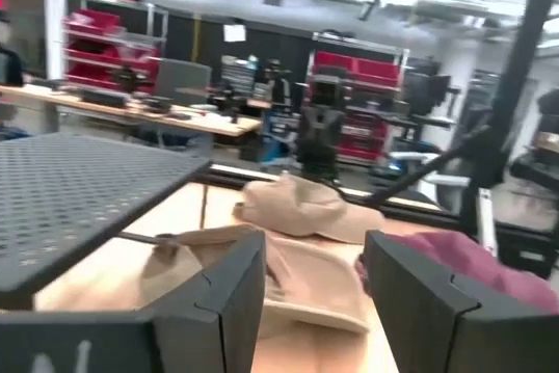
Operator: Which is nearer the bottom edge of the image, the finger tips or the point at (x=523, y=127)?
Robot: the finger tips
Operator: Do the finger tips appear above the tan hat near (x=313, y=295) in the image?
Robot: yes
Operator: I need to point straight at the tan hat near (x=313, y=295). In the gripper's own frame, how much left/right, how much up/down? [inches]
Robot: right: 0.8in, down: 8.5in
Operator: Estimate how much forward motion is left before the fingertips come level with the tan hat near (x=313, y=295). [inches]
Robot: 10.1in
